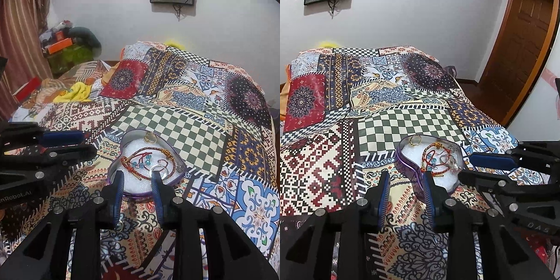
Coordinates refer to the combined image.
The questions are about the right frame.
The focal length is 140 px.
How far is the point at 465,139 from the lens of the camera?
0.28m

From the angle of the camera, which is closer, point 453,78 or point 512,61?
point 453,78

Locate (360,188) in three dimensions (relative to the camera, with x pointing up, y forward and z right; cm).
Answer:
(-6.6, 17.2, -8.0)

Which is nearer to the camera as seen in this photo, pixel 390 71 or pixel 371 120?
pixel 371 120

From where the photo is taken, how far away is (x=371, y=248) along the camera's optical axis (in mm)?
121

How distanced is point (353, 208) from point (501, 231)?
0.09 meters

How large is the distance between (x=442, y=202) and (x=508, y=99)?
195.6 centimetres

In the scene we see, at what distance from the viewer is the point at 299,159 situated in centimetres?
15.6

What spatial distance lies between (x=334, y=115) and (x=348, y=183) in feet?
0.91

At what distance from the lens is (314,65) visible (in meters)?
0.35

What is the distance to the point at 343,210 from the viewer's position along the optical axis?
0.07m

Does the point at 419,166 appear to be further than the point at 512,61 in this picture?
No

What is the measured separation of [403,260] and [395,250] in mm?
16

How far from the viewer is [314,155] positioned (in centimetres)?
16.9

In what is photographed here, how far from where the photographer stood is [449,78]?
25.56 inches

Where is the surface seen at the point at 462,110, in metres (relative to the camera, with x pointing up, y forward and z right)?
(0.079, 0.361, 0.115)

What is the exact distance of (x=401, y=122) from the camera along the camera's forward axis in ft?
0.85
